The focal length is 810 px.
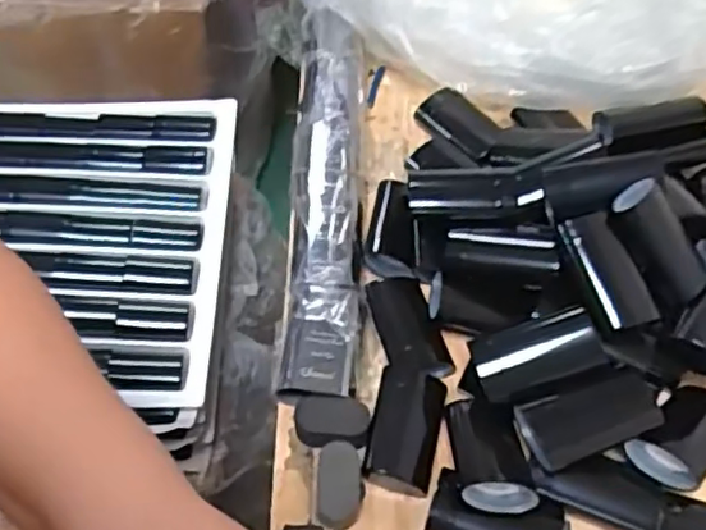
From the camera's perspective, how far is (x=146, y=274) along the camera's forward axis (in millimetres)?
687

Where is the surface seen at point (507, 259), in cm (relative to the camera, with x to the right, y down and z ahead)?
(8.0, -0.3, 44.2)

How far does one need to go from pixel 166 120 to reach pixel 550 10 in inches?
16.86

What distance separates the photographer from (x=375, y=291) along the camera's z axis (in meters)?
0.452

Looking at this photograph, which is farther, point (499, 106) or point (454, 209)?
point (499, 106)

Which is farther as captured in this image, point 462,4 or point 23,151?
point 23,151

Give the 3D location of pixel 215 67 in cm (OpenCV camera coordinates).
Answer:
(-19.8, -28.4, 114.5)

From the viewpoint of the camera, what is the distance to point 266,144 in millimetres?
1350

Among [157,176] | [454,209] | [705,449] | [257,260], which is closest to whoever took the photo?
[705,449]

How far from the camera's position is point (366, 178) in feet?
1.678

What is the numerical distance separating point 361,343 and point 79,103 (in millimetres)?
510

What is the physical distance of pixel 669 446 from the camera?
40.5 centimetres

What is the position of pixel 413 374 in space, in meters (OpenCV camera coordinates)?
(0.029, 0.055, 0.417)

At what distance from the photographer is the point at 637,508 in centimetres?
39.4

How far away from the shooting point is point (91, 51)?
1.080 m

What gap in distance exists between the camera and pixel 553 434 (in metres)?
0.394

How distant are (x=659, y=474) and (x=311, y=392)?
164 mm

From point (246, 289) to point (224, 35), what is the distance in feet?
1.604

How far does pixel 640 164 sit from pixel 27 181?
1.748 feet

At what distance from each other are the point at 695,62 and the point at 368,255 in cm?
21.2

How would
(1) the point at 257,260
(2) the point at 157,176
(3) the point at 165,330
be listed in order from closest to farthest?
(3) the point at 165,330
(2) the point at 157,176
(1) the point at 257,260

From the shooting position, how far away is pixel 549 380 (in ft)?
1.314

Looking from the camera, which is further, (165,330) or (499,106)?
(165,330)
